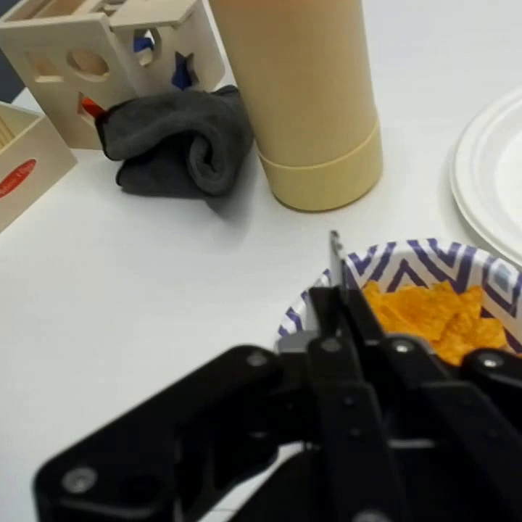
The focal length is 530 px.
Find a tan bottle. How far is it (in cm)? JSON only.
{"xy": [294, 42], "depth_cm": 30.6}
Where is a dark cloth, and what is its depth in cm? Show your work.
Location: (178, 135)
Edges: (171, 94), (182, 197)
Span in the image = √((182 - 171)² + (197 - 94)²) = 104 px
Physical span ≈ 8.8 cm
Distance = focal length × physical span / span in the image = 530 × 8.8 / 104 = 44.8 cm
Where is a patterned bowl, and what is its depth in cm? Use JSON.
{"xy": [401, 263], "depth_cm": 32.4}
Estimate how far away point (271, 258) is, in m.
0.399
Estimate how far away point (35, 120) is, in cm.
52.5
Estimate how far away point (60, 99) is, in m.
0.532
